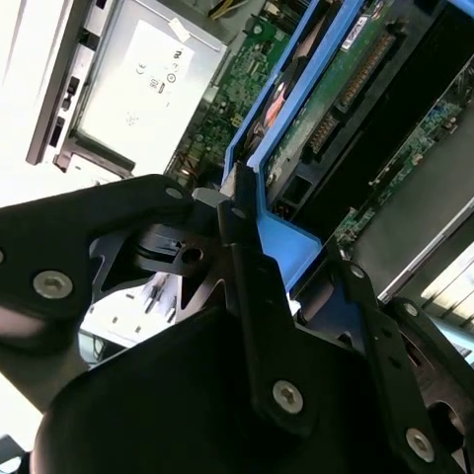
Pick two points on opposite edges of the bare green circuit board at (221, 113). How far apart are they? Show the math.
Actual span: about 16.8 cm
Edge pixels: (195, 163), (271, 23)
Apparent span = sqrt((271 - 195)^2 + (163 - 23)^2) = 159 px
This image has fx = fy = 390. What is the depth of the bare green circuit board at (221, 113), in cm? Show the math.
Distance = focal length * actual span / apparent span = 390 * 16.8 / 159 = 41.2 cm
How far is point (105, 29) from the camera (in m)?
0.269
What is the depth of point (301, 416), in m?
0.063
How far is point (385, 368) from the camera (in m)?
0.083
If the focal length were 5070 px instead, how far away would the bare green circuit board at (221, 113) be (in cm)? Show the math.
Distance = focal length * actual span / apparent span = 5070 * 16.8 / 159 = 535.7 cm
